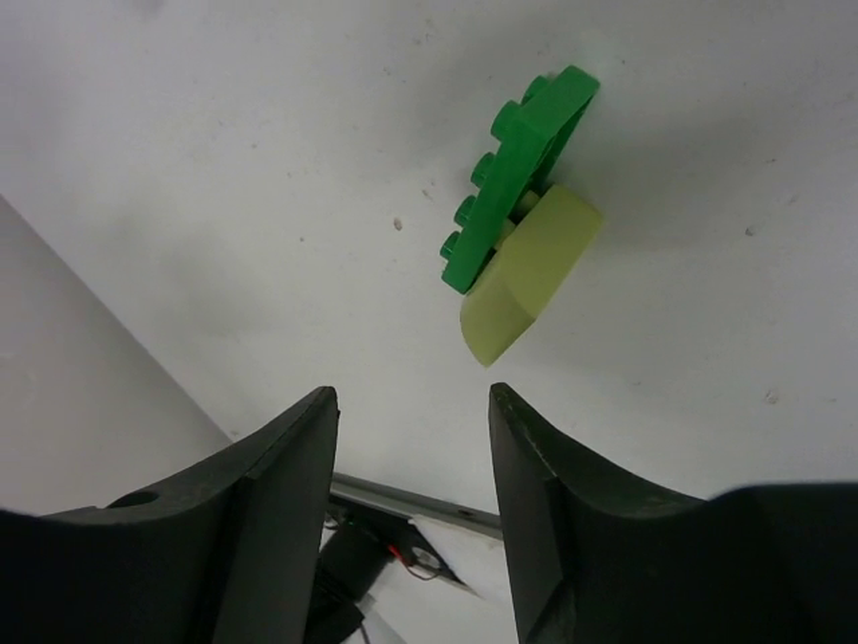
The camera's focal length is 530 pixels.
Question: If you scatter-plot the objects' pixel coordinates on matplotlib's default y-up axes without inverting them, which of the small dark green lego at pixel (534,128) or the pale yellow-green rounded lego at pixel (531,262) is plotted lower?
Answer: the small dark green lego

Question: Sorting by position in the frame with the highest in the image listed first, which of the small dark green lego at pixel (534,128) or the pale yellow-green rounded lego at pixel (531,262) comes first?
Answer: the small dark green lego

